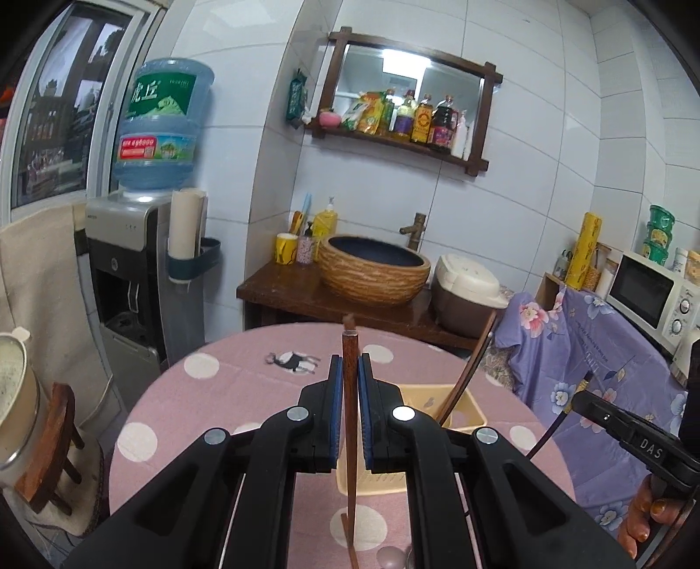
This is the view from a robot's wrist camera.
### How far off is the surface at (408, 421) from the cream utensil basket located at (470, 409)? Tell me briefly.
About 25.7 cm.

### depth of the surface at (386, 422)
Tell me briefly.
I'd say 7.5 cm.

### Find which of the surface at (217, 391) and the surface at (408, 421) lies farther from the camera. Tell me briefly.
The surface at (217, 391) lies farther out.

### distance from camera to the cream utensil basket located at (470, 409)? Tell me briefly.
Looks like 27.3 cm.

